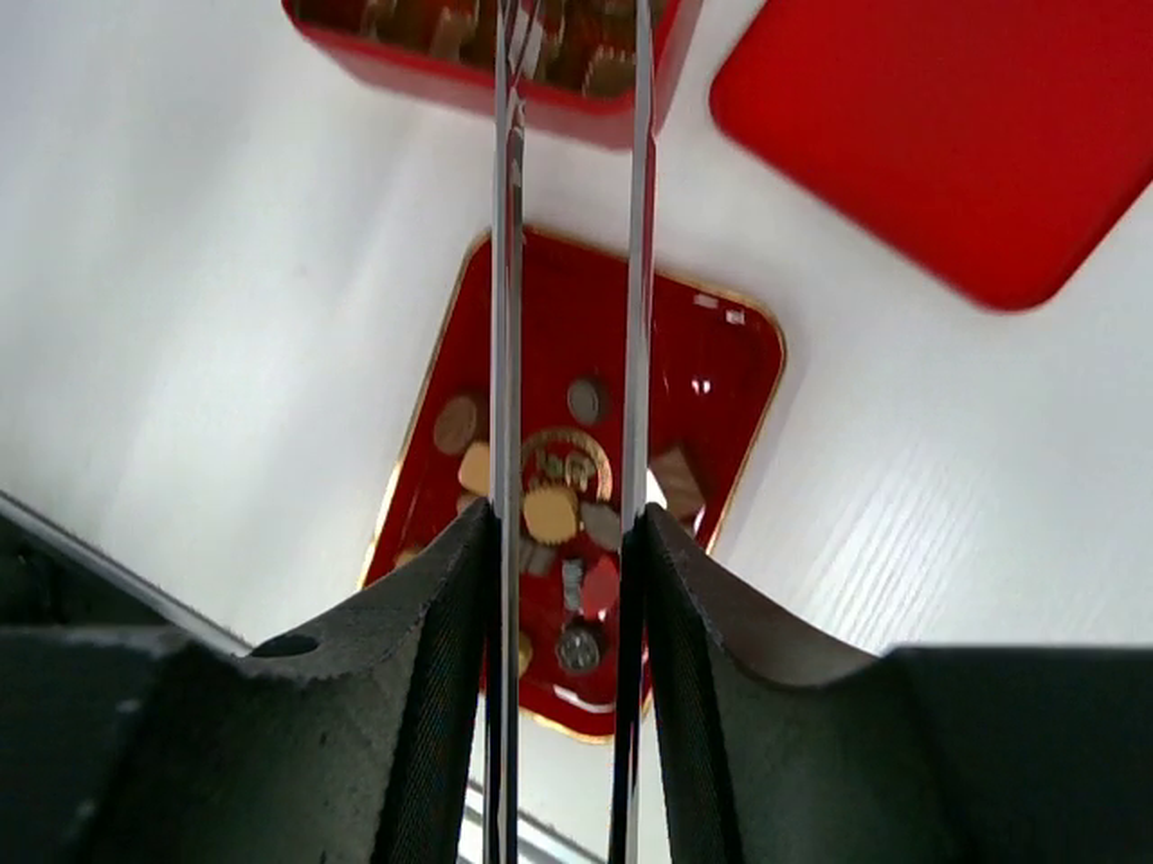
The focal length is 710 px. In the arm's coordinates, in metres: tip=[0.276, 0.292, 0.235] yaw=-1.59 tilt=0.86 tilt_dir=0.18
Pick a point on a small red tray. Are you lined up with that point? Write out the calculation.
Small red tray: at (717, 350)
Spot straight below the gripper: (662, 454)
Offset right in the picture ~ 0.026 m
Offset up in the picture ~ 0.053 m
Picture right, in the arm's axes = (cos(yaw), sin(yaw)) = (cos(-1.59), sin(-1.59)) = (-0.019, -1.000)
Picture up, in the arm's axes = (-sin(yaw), cos(yaw)) = (1.000, -0.019)
Move = offset right * picture right + offset up * picture up = 0.026 * (-0.019, -1.000) + 0.053 * (1.000, -0.019) = (0.053, -0.027) m
Goal = tip + move = (0.276, 0.292) + (0.053, -0.027) = (0.329, 0.265) m
Length of the move = sqrt(0.053**2 + (-0.027)**2) = 0.059 m
Lined up (within 0.02 m)? 0.059 >= 0.02, so no
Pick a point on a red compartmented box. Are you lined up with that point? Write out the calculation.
Red compartmented box: at (426, 31)
Spot straight below the gripper: (662, 454)
Offset right in the picture ~ -0.123 m
Offset up in the picture ~ 0.217 m
Picture right, in the arm's axes = (cos(yaw), sin(yaw)) = (cos(-1.59), sin(-1.59)) = (-0.019, -1.000)
Picture up, in the arm's axes = (-sin(yaw), cos(yaw)) = (1.000, -0.019)
Move = offset right * picture right + offset up * picture up = -0.123 * (-0.019, -1.000) + 0.217 * (1.000, -0.019) = (0.219, 0.119) m
Goal = tip + move = (0.276, 0.292) + (0.219, 0.119) = (0.495, 0.411) m
Length of the move = sqrt(0.219**2 + 0.119**2) = 0.249 m
Lined up (within 0.02 m)? 0.249 >= 0.02, so no
